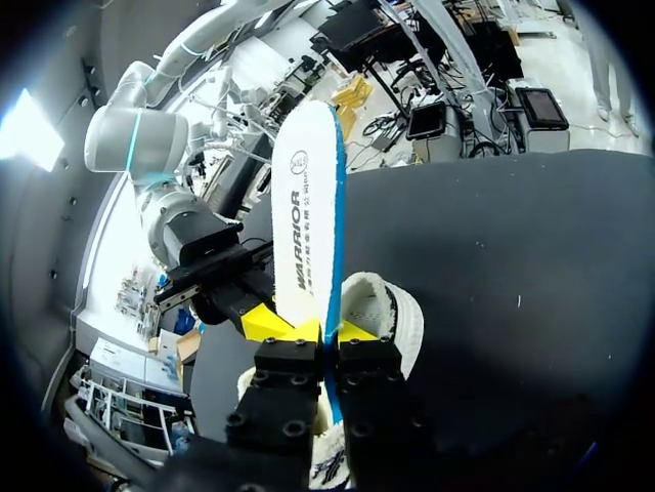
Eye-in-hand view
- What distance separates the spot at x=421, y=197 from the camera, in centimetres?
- roughly 21.4 centimetres
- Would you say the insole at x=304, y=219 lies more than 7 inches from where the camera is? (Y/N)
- N
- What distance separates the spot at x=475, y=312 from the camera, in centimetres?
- roughly 13.0 centimetres
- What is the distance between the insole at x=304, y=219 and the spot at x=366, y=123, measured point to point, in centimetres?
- roughly 219.0 centimetres
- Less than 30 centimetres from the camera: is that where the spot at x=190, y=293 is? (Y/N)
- Y
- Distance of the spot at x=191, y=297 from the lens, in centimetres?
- roughly 16.0 centimetres
